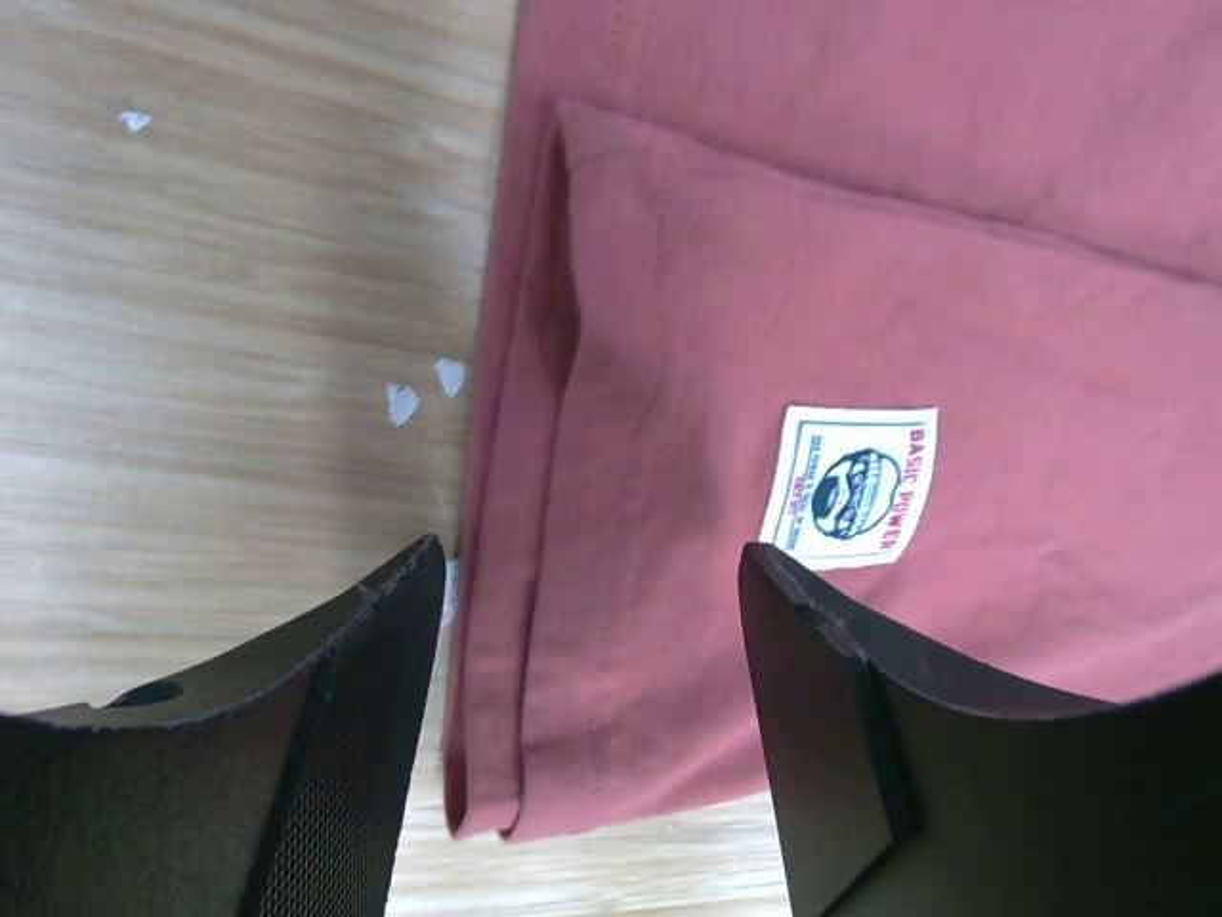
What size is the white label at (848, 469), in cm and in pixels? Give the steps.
True size ~ 3.9 cm
Edges: (846, 567), (850, 410)
Size in pixels = sqrt((850 - 846)**2 + (567 - 410)**2) = 157 px
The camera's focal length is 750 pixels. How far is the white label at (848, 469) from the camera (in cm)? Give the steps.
Depth = focal length * true size / size in pixels = 750 * 3.9 / 157 = 18.6 cm
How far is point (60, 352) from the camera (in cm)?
12.0
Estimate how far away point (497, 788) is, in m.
0.166
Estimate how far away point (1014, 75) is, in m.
0.158
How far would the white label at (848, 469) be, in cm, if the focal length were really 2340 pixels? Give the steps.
Depth = focal length * true size / size in pixels = 2340 * 3.9 / 157 = 58.1 cm
